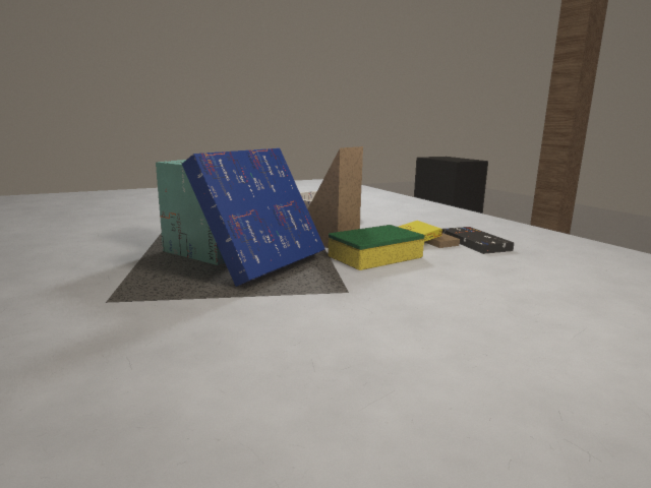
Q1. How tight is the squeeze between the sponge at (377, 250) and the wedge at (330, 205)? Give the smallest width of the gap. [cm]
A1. Roughly 1.8 centimetres

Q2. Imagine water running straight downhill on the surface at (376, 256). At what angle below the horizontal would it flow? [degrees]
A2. Roughly 90°

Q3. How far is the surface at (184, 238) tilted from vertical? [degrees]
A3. Roughly 0°

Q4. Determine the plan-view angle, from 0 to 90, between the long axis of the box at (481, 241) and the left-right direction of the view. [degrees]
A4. Roughly 71°

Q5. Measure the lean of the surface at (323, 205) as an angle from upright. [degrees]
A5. Roughly 0°

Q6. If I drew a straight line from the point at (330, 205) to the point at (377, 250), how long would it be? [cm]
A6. Roughly 11.3 centimetres

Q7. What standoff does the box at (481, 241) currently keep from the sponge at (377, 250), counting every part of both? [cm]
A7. Roughly 9.3 centimetres

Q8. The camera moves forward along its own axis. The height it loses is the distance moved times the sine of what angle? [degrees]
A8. Roughly 15°

